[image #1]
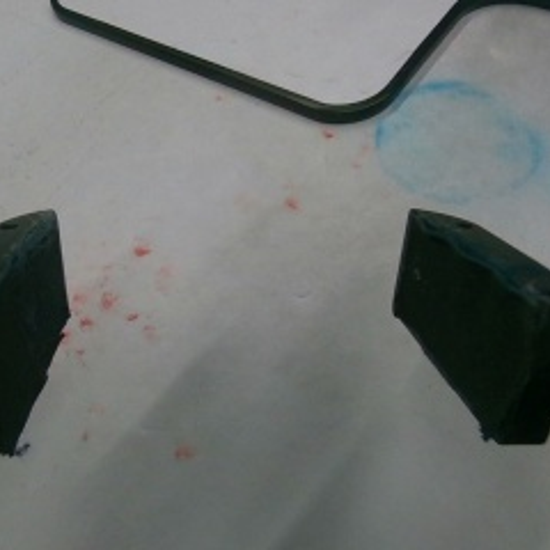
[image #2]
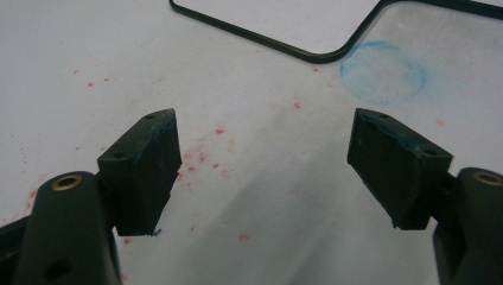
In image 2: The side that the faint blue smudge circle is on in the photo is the right.
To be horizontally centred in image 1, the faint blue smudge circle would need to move left.
